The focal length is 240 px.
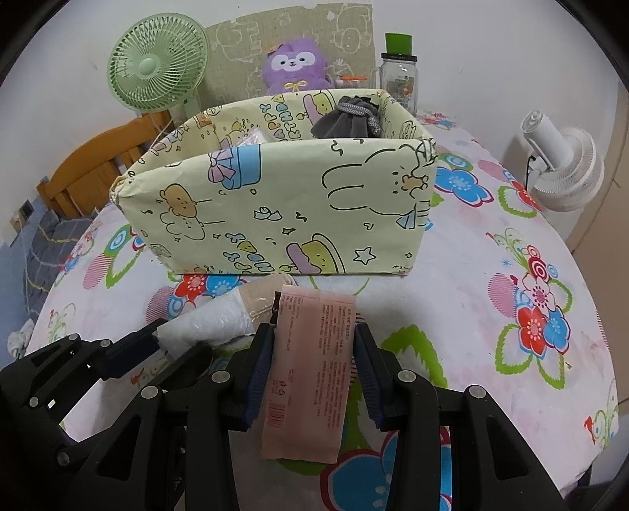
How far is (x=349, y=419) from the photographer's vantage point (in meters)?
0.11

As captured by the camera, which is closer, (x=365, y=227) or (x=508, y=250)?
(x=365, y=227)

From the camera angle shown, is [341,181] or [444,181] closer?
[341,181]

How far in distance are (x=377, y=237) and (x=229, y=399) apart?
0.11 metres

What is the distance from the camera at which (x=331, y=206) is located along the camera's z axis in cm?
11.8

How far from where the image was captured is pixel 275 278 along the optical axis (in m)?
0.15

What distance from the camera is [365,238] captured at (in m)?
0.14

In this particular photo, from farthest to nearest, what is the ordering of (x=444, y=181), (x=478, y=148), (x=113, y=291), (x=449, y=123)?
(x=449, y=123)
(x=478, y=148)
(x=444, y=181)
(x=113, y=291)

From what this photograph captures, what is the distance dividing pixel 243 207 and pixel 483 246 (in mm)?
190

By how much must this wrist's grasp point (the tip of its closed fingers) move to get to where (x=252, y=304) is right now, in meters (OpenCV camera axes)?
(-0.037, -0.015, 0.011)

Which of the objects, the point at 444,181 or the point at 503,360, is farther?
the point at 444,181

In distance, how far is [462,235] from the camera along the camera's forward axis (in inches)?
7.12

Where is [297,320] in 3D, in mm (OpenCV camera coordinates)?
(-7, 24, 113)

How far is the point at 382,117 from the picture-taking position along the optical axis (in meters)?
0.17

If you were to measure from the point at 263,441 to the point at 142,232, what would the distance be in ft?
0.49

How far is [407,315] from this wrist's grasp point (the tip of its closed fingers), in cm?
6.2

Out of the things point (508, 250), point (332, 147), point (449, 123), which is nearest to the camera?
point (332, 147)

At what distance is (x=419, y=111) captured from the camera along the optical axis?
43.3cm

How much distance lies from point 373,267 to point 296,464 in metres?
0.13

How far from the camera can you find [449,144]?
0.30m

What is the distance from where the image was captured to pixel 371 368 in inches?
3.24

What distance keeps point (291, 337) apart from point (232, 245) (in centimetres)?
7.0

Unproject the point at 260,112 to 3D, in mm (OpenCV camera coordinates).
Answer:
(-52, -156, 201)

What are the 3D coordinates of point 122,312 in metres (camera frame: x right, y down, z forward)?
(-0.175, 0.040, 0.170)

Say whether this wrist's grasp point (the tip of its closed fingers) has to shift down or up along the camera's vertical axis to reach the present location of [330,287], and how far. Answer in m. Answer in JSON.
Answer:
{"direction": "up", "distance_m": 0.024}

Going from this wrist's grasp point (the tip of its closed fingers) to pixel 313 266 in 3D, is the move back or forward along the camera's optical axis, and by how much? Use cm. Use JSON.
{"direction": "forward", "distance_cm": 2.8}

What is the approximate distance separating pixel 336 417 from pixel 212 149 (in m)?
0.26
